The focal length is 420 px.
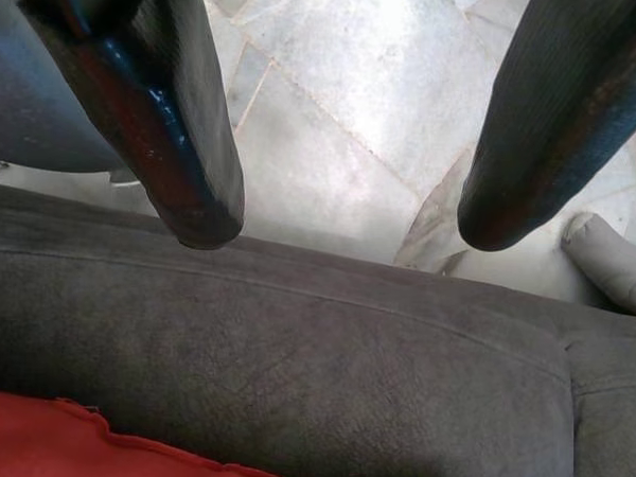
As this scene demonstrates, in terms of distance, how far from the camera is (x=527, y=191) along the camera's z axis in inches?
2.87

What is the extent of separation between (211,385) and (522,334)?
23.5 centimetres

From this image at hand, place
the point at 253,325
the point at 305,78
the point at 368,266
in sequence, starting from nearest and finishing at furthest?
the point at 253,325 < the point at 368,266 < the point at 305,78

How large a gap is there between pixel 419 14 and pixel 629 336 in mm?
542

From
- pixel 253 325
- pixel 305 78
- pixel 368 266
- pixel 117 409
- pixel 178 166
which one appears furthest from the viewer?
pixel 305 78

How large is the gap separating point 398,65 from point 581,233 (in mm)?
429

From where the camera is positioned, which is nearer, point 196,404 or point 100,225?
point 196,404

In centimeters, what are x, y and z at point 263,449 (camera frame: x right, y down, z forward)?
(-2.9, 11.4, 22.5)

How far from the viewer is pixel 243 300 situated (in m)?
0.259

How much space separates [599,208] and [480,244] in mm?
824

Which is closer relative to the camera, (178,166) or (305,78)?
(178,166)

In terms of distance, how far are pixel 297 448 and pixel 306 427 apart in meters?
0.012

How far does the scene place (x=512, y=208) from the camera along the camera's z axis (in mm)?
79

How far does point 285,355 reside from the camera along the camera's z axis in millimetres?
249

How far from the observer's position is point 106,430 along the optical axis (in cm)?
18.0

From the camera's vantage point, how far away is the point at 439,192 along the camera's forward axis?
27.51 inches

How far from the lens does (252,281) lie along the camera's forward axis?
0.894 feet

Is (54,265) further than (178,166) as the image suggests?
Yes

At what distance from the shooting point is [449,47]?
677 mm

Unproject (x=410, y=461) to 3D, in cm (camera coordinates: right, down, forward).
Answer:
(5.6, 13.4, 24.9)

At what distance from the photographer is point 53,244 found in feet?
0.791

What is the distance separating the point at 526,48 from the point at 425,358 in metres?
0.237

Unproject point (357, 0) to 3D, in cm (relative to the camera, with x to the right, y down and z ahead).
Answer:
(6.1, -36.5, 63.9)
